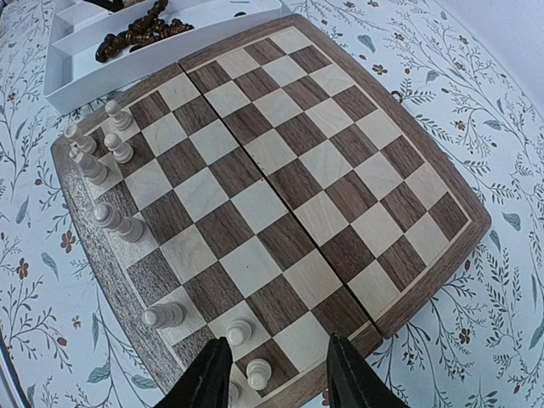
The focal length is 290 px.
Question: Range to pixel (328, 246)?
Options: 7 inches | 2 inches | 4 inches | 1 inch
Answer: 7 inches

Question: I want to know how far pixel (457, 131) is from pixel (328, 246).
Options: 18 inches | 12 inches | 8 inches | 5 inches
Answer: 8 inches

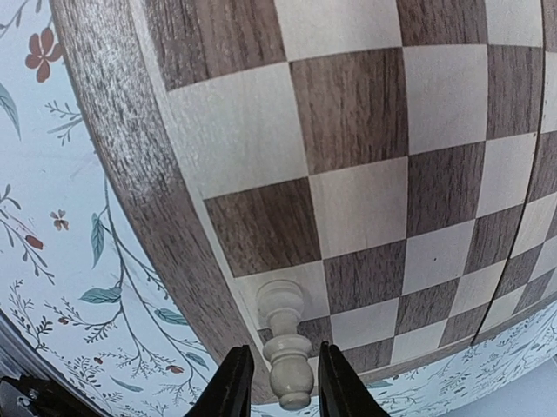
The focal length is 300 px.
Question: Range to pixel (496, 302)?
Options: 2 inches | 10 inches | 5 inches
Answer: 5 inches

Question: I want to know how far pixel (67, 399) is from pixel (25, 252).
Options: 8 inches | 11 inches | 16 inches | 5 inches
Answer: 8 inches

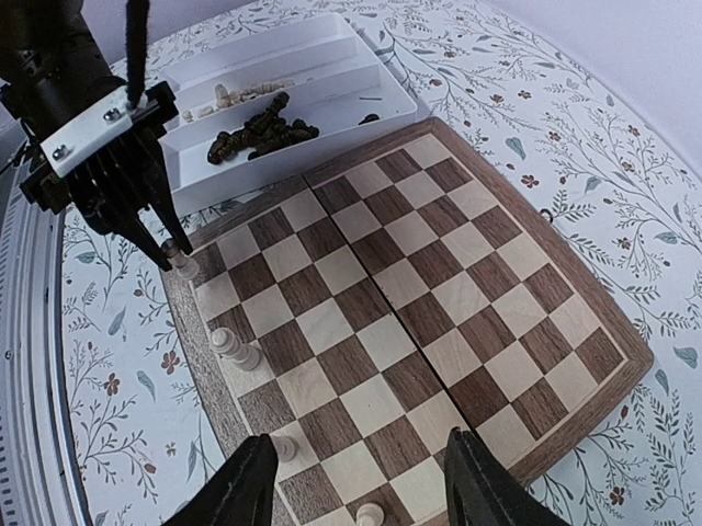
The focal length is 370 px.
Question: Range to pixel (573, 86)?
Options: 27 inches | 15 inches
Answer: 15 inches

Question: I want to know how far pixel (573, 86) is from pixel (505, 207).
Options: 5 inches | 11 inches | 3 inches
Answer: 11 inches

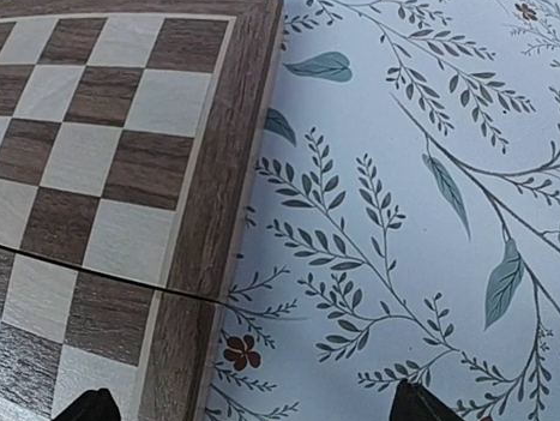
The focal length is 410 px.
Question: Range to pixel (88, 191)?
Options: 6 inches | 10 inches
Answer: 6 inches

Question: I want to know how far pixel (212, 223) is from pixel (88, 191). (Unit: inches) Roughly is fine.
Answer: 2 inches

